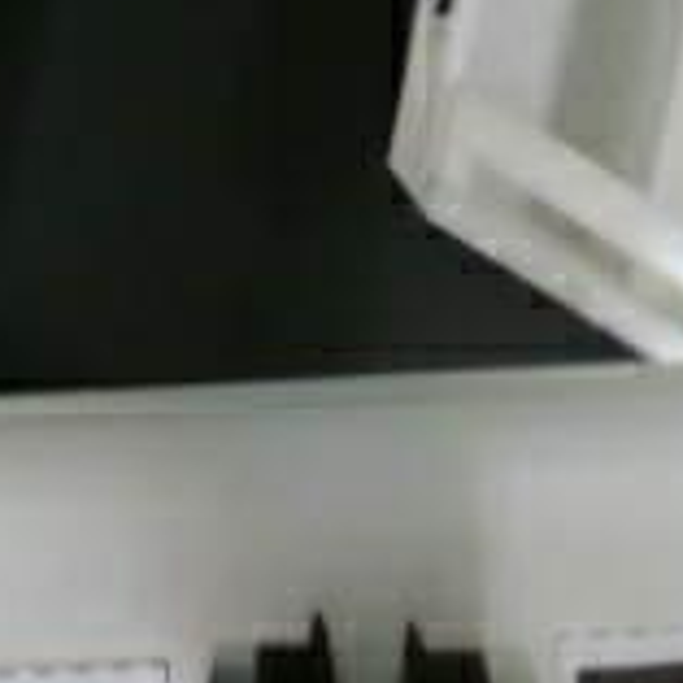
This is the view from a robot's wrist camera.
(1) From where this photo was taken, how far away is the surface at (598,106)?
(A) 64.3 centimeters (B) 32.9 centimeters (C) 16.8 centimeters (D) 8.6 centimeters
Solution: (C) 16.8 centimeters
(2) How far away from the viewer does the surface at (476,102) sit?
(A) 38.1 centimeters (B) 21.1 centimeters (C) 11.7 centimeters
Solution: (C) 11.7 centimeters
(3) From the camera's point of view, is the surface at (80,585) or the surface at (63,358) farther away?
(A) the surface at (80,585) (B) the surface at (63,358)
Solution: (B) the surface at (63,358)
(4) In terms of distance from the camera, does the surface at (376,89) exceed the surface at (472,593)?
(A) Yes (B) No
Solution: (A) Yes
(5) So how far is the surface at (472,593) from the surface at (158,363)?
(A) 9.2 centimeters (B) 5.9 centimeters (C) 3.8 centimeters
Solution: (A) 9.2 centimeters
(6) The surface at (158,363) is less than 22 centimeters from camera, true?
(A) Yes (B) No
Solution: (A) Yes
